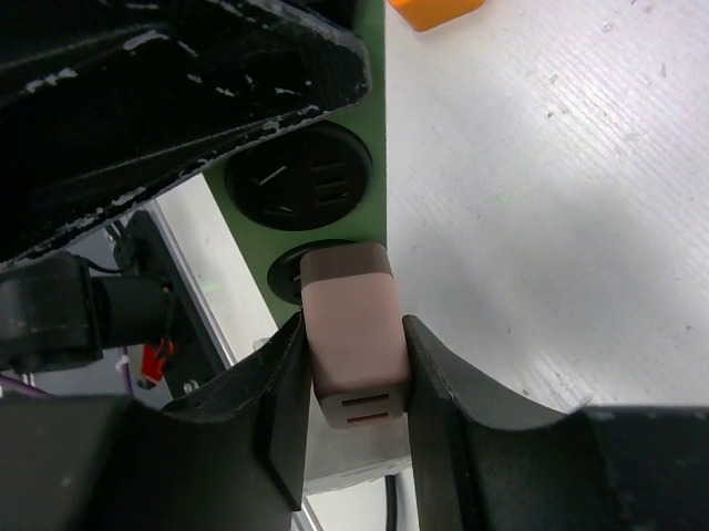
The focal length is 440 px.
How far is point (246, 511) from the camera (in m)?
0.070
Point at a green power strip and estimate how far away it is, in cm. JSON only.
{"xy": [261, 243], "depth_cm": 12.4}
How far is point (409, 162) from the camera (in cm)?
26.8
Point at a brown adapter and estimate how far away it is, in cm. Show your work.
Location: (350, 301)
Edges: (340, 245), (369, 422)
Apparent size = √((369 − 340)² + (422 − 245)²) = 179 px
Physical size ≈ 5.3 cm
Distance = focal length × physical size ÷ apparent size = 440 × 5.3 ÷ 179 = 13.0 cm
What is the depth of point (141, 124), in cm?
7.4
